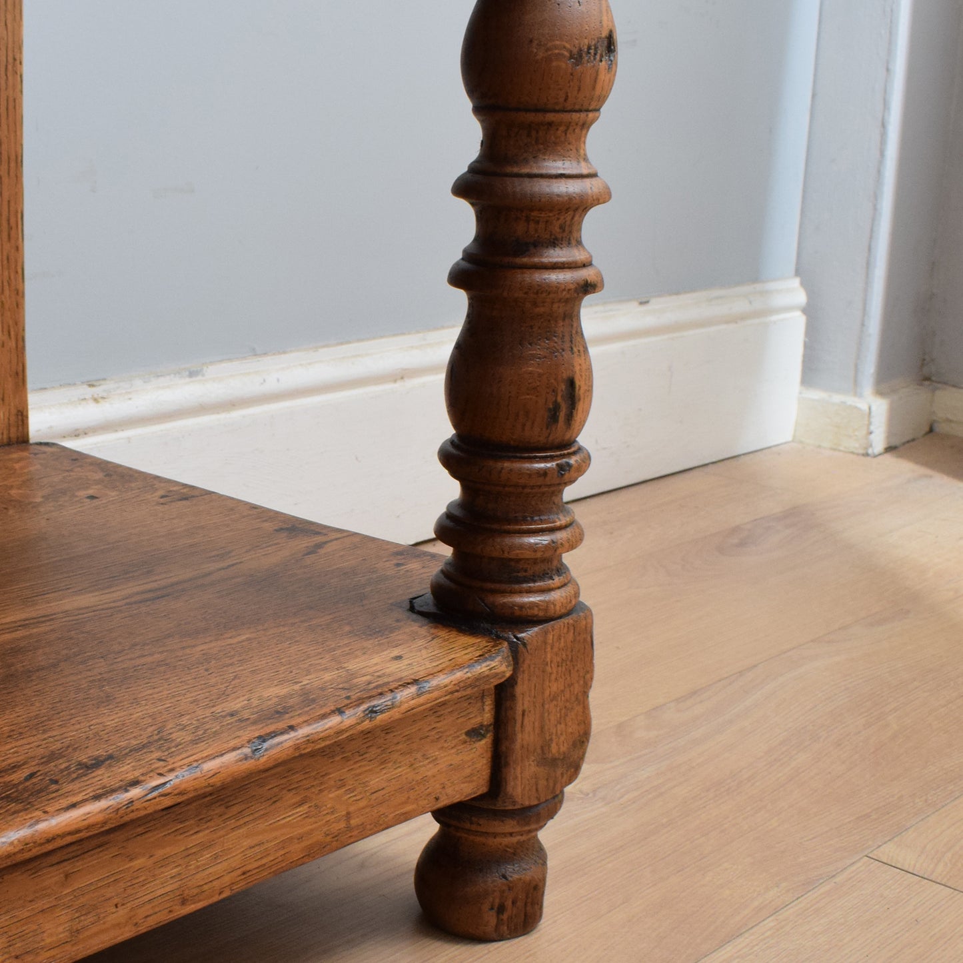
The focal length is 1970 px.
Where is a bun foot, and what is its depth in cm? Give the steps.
Location: (484, 871)
Edges: (446, 930), (560, 794)
Apparent span = √((560 − 446)² + (930 − 794)²) = 177 px
True span ≈ 9.0 cm
Distance from the camera = focal length × true span / apparent span = 1970 × 9.0 / 177 = 100.2 cm
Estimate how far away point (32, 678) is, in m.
0.884
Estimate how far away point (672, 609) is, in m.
1.403
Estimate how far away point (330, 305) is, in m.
1.439
